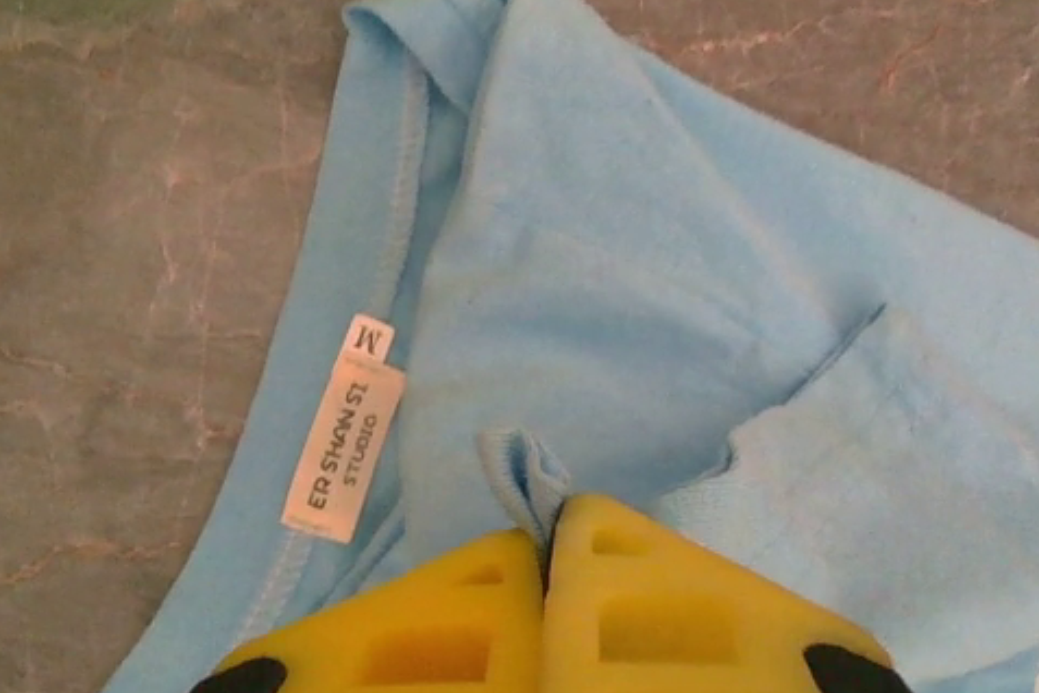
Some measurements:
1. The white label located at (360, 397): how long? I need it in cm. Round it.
It measures roughly 5 cm.
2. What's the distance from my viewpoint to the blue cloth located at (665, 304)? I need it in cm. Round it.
That's 20 cm.
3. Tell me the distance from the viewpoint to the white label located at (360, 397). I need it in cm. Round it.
Close to 19 cm.
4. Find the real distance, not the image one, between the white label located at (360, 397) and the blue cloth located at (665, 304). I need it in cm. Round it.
I'd say 7 cm.
